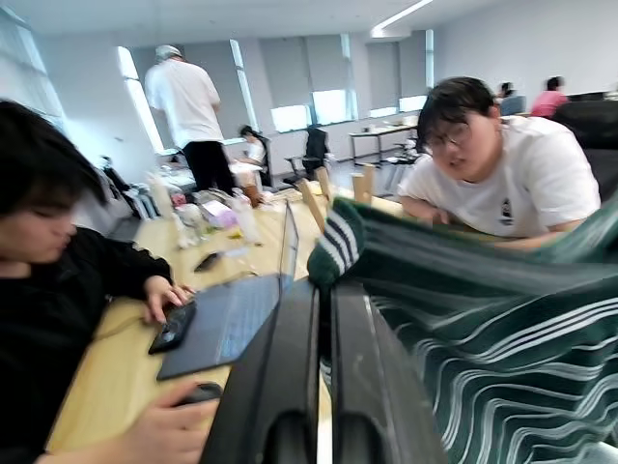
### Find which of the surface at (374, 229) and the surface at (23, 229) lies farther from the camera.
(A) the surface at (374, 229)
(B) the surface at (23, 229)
(B) the surface at (23, 229)

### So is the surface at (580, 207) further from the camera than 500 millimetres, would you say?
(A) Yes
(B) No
(A) Yes

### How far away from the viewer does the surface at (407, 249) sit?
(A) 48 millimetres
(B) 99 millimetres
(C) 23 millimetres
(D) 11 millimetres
(B) 99 millimetres

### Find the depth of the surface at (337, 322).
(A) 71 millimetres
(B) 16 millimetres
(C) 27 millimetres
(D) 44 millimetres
(A) 71 millimetres

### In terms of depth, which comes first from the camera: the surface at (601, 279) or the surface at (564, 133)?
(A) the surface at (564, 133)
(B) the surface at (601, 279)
(B) the surface at (601, 279)

